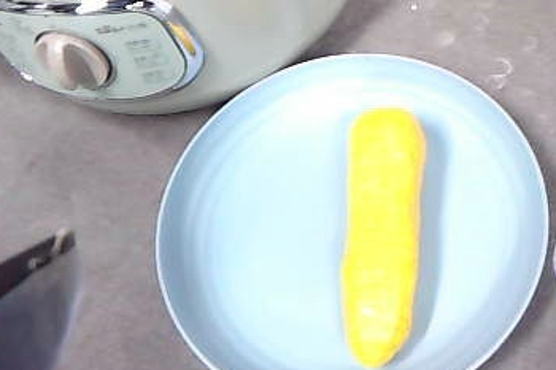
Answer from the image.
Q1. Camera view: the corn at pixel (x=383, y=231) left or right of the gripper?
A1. right

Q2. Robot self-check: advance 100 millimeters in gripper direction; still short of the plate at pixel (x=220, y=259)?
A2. Yes

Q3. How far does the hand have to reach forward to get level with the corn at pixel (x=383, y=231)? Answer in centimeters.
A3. 18.0

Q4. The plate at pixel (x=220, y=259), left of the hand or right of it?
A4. left

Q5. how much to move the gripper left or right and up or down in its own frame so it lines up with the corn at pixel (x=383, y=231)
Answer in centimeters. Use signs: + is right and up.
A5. (2.9, -10.3)

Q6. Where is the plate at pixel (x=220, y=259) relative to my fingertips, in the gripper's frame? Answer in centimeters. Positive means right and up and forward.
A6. (-5.4, -13.7, 20.8)

